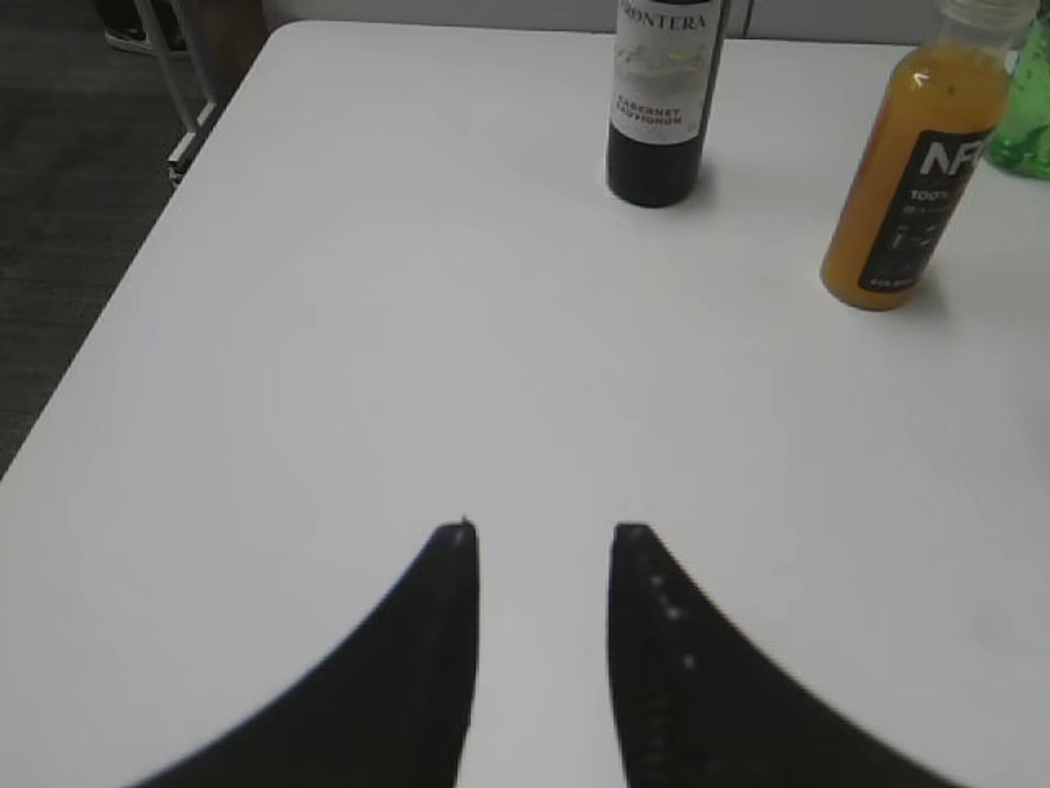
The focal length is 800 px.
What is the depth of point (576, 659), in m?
0.333
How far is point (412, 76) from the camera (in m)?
0.643
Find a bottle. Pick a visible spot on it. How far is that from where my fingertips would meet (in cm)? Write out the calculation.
Where the fingertips would meet: at (544, 588), depth ≈ 12.0 cm
Bottle: at (945, 94), depth ≈ 36.0 cm
Forward = object depth - fingertip depth = 36.0 - 12.0 = 24.0 cm
Right of the fingertips ≈ 18.2 cm
Down from the fingertips ≈ -15.5 cm
Distance = √(forward² + right² + down²) = √(24.0² + 18.2² + (-15.5)²) = 33.9 cm
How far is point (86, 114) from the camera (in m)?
1.807
